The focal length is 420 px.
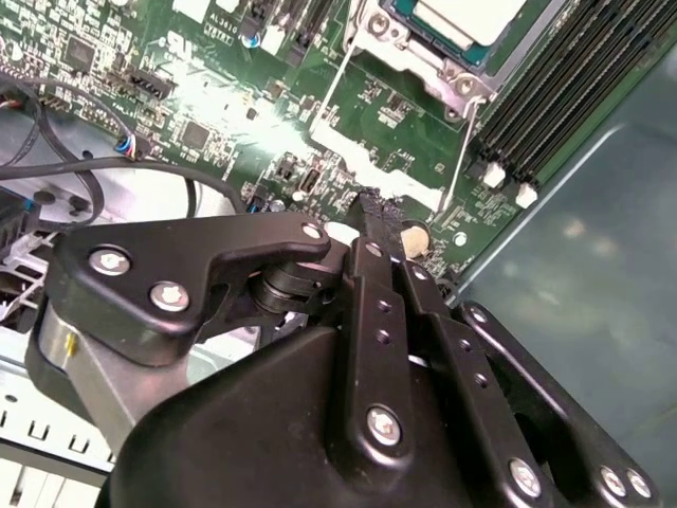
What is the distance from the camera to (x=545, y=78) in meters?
0.19

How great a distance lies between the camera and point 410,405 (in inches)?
2.71

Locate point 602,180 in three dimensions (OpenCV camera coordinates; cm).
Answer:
(11.7, -3.2, 18.4)

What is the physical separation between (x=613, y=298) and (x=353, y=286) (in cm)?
15.3

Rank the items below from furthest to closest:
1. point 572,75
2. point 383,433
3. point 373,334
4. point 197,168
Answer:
point 197,168 > point 572,75 > point 373,334 > point 383,433

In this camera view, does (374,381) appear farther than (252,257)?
No

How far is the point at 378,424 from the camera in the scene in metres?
0.06

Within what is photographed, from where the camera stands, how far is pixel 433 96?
0.19 metres

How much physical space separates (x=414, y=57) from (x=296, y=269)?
0.12m

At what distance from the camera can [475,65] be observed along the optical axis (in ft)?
0.59

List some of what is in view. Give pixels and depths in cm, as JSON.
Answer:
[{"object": "silver cpu cover", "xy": [423, 58], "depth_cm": 17.8}]

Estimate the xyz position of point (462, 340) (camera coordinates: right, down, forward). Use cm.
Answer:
(2.9, 2.0, 9.6)

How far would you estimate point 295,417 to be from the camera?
6.5 centimetres

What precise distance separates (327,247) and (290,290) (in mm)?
15

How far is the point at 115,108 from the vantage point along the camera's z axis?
19.8 cm

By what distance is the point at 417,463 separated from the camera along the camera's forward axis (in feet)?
0.22

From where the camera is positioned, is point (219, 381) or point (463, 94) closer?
point (219, 381)

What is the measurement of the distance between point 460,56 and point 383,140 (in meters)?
0.05
